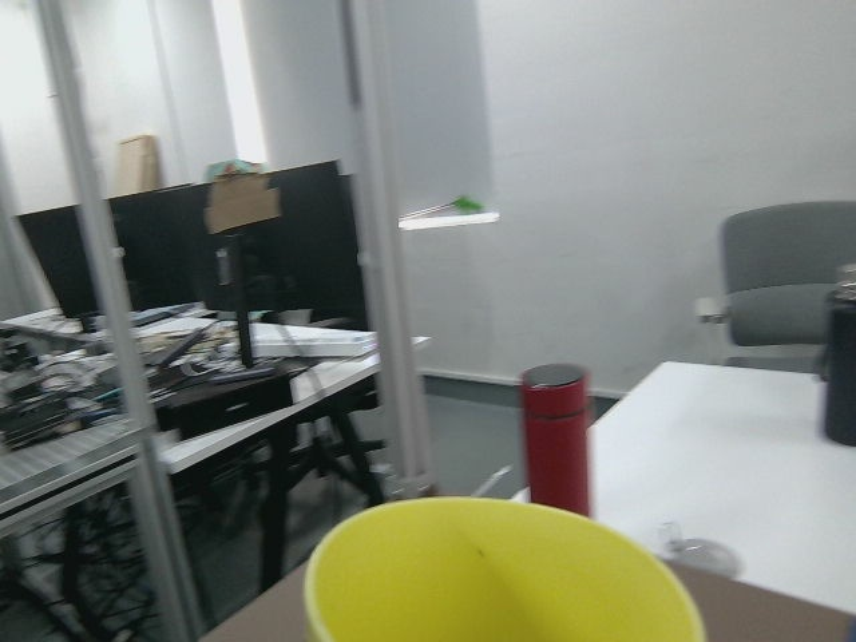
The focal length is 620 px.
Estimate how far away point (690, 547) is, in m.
0.639
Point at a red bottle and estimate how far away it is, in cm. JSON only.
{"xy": [557, 387], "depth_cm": 54.6}
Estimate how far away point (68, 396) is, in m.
1.308
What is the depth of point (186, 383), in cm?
127.4
